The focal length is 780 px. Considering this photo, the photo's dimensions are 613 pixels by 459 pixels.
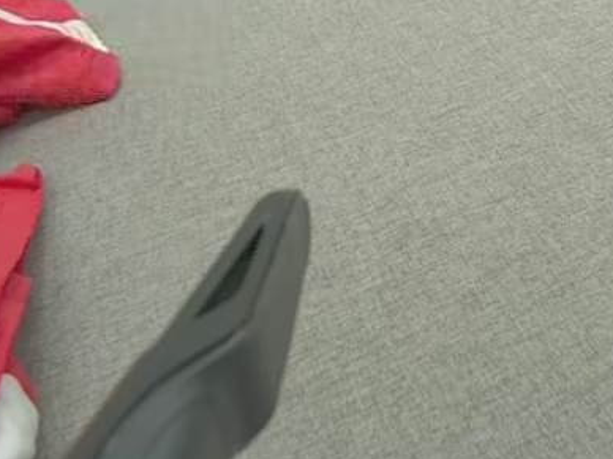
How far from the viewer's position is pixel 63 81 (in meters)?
0.338

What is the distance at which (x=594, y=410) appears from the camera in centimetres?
18.9

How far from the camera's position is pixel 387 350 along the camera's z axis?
214 mm

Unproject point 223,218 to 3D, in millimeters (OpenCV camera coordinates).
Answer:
(-27, -4, 267)

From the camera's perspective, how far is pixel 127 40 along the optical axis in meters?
0.384

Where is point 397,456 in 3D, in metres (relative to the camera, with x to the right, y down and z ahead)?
(0.023, 0.056, 0.195)

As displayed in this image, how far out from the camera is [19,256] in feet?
0.829

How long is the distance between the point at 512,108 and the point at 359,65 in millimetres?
71

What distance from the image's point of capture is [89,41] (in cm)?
35.1

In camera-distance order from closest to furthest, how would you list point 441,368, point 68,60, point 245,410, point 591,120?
point 245,410 < point 441,368 < point 591,120 < point 68,60

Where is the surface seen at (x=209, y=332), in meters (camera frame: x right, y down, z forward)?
(-0.010, 0.011, 0.086)

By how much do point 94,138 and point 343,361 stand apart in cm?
15.8

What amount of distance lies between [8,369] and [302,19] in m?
0.199

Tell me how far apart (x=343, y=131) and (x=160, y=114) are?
8.2cm

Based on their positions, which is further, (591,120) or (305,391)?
(591,120)

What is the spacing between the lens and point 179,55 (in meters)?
0.356

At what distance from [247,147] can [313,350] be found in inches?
3.81

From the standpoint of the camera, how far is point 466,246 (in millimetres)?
230

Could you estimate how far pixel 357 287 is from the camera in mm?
231

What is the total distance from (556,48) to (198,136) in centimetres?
14.2

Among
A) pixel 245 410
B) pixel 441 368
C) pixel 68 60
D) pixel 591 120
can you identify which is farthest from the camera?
pixel 68 60

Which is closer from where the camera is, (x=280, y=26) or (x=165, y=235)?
(x=165, y=235)
